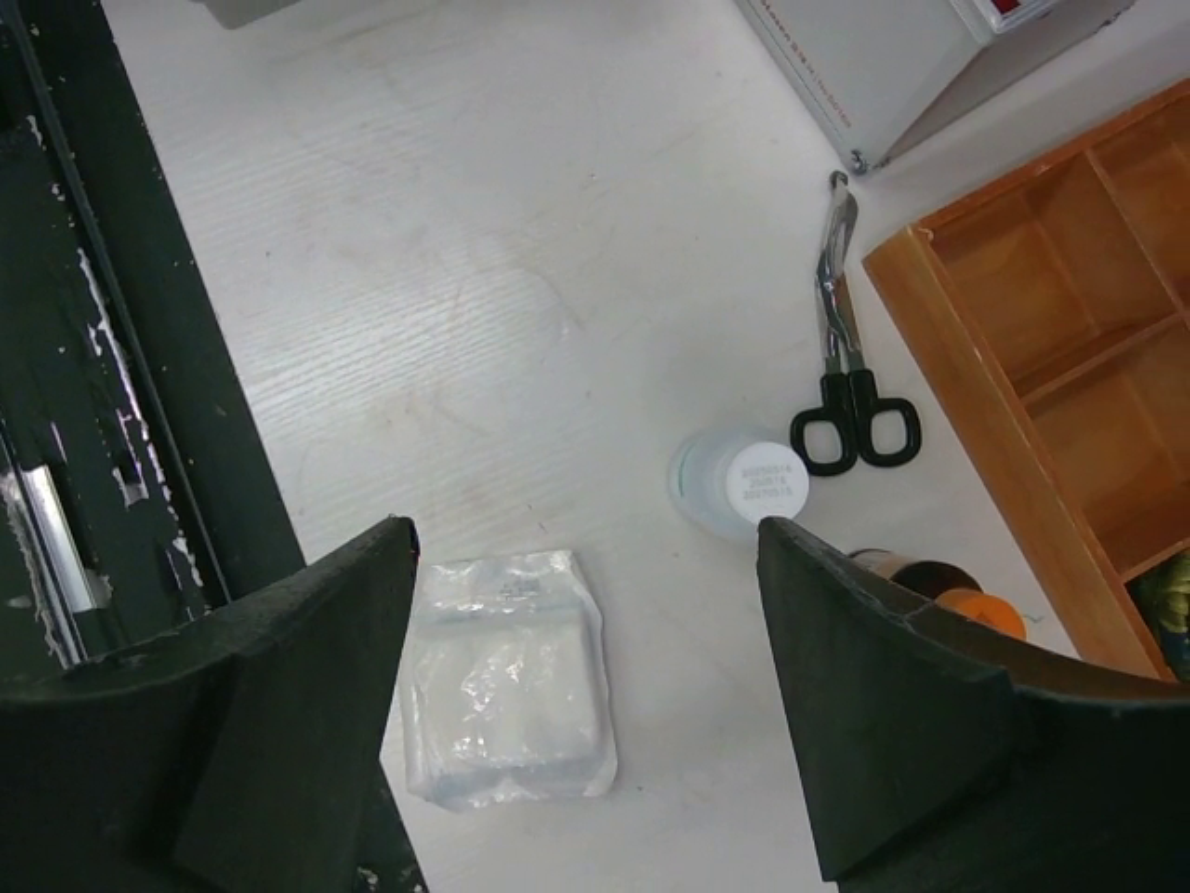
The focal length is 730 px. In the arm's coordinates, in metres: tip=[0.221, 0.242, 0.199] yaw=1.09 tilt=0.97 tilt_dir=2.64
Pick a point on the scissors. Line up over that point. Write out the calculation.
Scissors: at (852, 404)
Going straight down, the gripper lands at: (573, 518)
Offset right in the image ≈ 0.132 m
Offset up in the image ≈ 0.054 m
Image right, in the arm's axes = (cos(yaw), sin(yaw)) = (cos(1.09), sin(1.09)) = (0.462, 0.887)
Image up, in the arm's axes = (-sin(yaw), cos(yaw)) = (-0.887, 0.462)
Move = offset right × image right + offset up × image up = 0.132 × (0.462, 0.887) + 0.054 × (-0.887, 0.462) = (0.013, 0.142) m
Target = tip + move = (0.221, 0.242) + (0.013, 0.142) = (0.234, 0.384) m
Length of the move = √(0.013² + 0.142²) = 0.143 m
Lined up before moving (within 0.02 m)? 0.143 ≥ 0.02, so no
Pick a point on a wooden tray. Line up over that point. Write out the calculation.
Wooden tray: at (1034, 296)
Going straight down, the gripper lands at: (573, 518)
Offset right in the image ≈ 0.224 m
Offset up in the image ≈ 0.108 m
Image right, in the arm's axes = (cos(yaw), sin(yaw)) = (cos(1.09), sin(1.09)) = (0.462, 0.887)
Image up, in the arm's axes = (-sin(yaw), cos(yaw)) = (-0.887, 0.462)
Move = offset right × image right + offset up × image up = 0.224 × (0.462, 0.887) + 0.108 × (-0.887, 0.462) = (0.008, 0.249) m
Target = tip + move = (0.221, 0.242) + (0.008, 0.249) = (0.229, 0.491) m
Length of the move = √(0.008² + 0.249²) = 0.249 m
Lined up before moving (within 0.02 m)? 0.249 ≥ 0.02, so no
